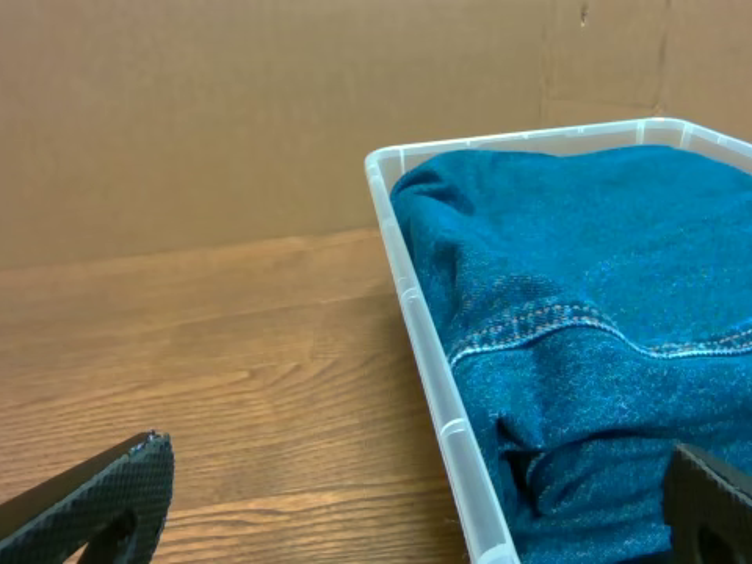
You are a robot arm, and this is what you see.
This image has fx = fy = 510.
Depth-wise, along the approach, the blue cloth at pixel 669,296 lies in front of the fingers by 12.9 cm.
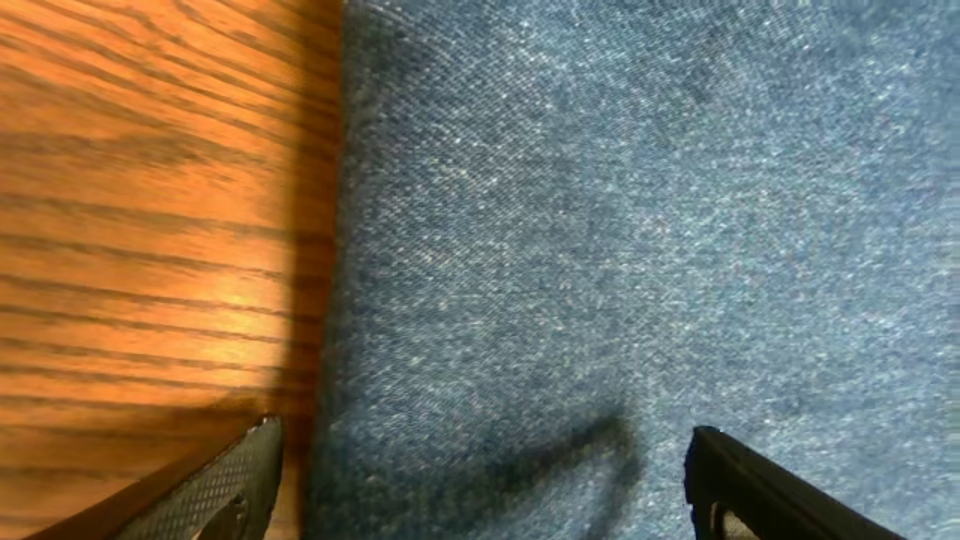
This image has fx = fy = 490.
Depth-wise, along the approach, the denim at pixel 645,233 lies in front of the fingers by 2.8 cm.
